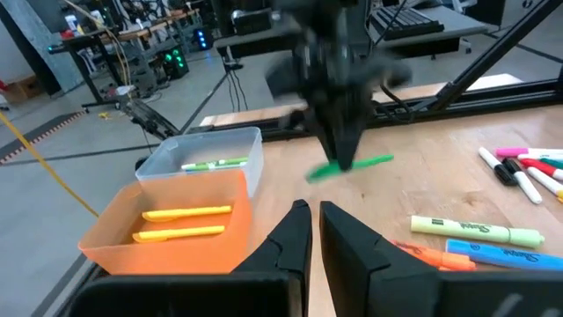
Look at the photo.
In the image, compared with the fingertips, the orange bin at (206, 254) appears lower.
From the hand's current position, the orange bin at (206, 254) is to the left.
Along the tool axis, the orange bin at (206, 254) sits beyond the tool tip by 16.5 centimetres.
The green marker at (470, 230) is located 27.7 centimetres from the end effector's fingertips.
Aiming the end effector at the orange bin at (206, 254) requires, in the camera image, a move down.
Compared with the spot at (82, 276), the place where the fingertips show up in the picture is higher.
